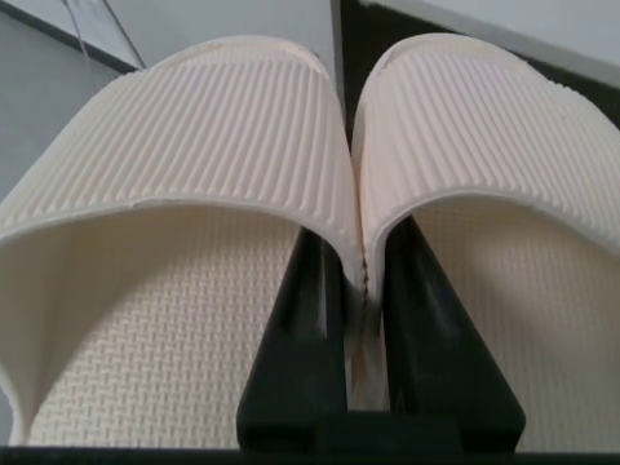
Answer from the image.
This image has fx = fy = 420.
[INFO] camera-to-spot at (44, 88) distance (meters): 1.425
[INFO] camera-to-spot at (173, 251) distance (meters): 0.189
[INFO] camera-to-spot at (149, 43) distance (meters): 0.918
[INFO] camera-to-spot at (218, 248) distance (meters): 0.188
[INFO] camera-to-spot at (185, 268) distance (meters): 0.187
